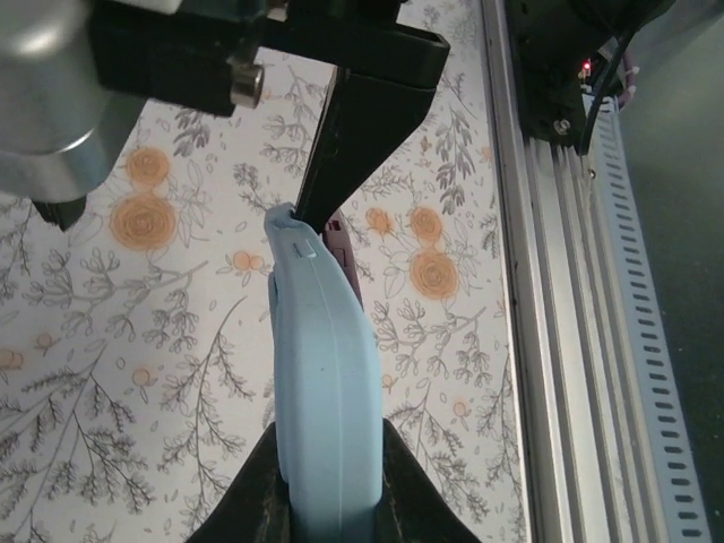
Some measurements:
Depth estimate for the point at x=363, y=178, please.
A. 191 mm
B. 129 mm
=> B
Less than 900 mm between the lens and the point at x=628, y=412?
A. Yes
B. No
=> A
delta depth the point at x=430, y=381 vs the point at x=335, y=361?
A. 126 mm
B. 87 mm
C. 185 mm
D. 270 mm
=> D
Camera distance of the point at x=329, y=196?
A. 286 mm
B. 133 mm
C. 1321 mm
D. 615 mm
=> B
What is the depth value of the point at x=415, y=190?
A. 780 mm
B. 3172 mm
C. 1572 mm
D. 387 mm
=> D
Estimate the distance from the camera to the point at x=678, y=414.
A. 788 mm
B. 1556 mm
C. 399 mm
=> C
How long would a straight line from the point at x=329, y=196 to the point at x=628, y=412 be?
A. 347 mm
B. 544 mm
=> A
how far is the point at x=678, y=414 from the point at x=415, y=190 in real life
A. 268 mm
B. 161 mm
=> A
